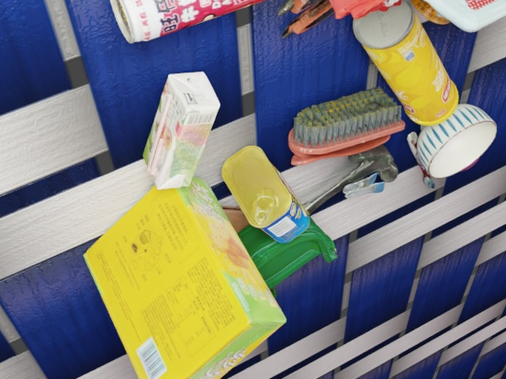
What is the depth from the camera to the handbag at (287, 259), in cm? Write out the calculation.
Edge pixels: (255, 264), (324, 232)
Physical span across the line of sight ≈ 10.0 cm
Span in the image = sqrt((324 - 255)^2 + (264 - 232)^2) = 76 px
Focal length ≈ 840 px
Distance from the camera = focal length * physical span / span in the image = 840 * 10.0 / 76 = 110.5 cm
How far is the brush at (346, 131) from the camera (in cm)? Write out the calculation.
Edge pixels: (288, 143), (401, 110)
Physical span across the line of sight ≈ 14.4 cm
Span in the image = sqrt((401 - 288)^2 + (143 - 110)^2) = 118 px
Distance from the camera = focal length * physical span / span in the image = 840 * 14.4 / 118 = 102.5 cm
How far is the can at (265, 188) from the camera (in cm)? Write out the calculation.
Edge pixels: (233, 154), (292, 239)
Physical span across the line of sight ≈ 12.4 cm
Span in the image = sqrt((292 - 233)^2 + (239 - 154)^2) = 103 px
Distance from the camera = focal length * physical span / span in the image = 840 * 12.4 / 103 = 101.1 cm
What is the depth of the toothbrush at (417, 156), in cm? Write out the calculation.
Edge pixels: (410, 132), (431, 189)
Physical span across the line of sight ≈ 9.0 cm
Span in the image = sqrt((431 - 410)^2 + (189 - 132)^2) = 61 px
Distance from the camera = focal length * physical span / span in the image = 840 * 9.0 / 61 = 123.9 cm
